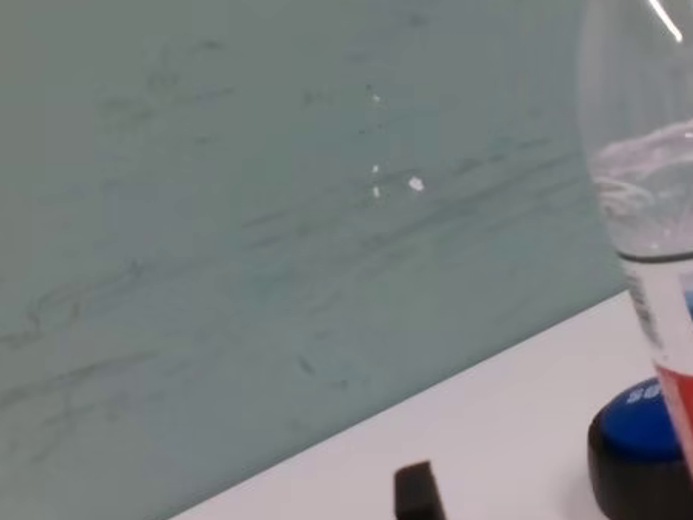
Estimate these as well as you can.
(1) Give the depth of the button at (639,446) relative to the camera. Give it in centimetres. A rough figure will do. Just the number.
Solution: 34
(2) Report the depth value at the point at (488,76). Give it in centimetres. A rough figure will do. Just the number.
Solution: 58
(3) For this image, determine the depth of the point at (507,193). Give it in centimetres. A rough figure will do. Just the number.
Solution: 59
